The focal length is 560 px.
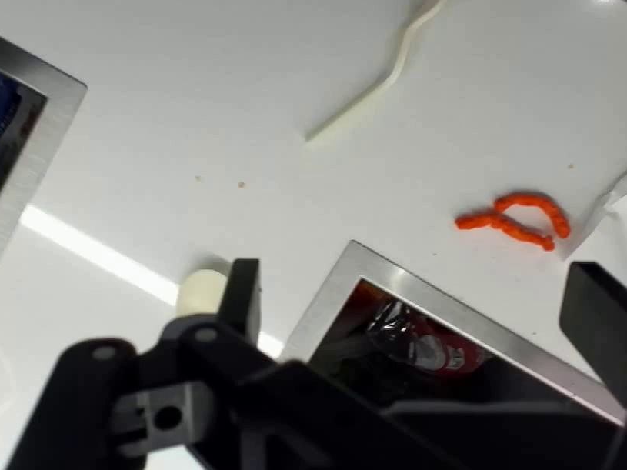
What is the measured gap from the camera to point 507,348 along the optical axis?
367 mm

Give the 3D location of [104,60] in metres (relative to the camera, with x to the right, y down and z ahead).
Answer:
(-0.124, -0.103, 0.330)

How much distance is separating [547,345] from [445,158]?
5.52 inches

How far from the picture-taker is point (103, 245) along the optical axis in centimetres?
35.1

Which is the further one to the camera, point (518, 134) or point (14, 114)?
point (14, 114)

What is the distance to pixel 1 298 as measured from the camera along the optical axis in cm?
35.7

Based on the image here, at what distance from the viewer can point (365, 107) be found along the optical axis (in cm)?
33.8

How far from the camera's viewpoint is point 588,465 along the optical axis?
85mm

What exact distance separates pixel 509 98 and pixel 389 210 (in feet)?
0.322

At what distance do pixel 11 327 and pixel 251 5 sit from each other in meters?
0.252

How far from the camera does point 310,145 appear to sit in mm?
342

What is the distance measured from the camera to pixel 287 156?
1.125 ft

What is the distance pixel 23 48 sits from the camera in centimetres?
32.7

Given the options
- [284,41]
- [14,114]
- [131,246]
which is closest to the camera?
[284,41]

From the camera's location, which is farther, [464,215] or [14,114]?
[14,114]

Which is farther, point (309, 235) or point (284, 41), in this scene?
point (309, 235)

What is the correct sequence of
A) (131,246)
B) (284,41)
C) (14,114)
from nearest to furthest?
(284,41)
(131,246)
(14,114)

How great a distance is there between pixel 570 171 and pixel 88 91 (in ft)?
0.975

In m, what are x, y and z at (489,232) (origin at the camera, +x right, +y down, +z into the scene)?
(0.110, -0.002, 0.355)

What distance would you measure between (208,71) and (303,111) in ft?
0.202

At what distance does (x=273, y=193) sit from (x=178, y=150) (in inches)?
2.48

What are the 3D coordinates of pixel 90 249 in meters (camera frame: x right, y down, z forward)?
(-0.140, 0.009, 0.352)

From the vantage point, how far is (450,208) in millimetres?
351
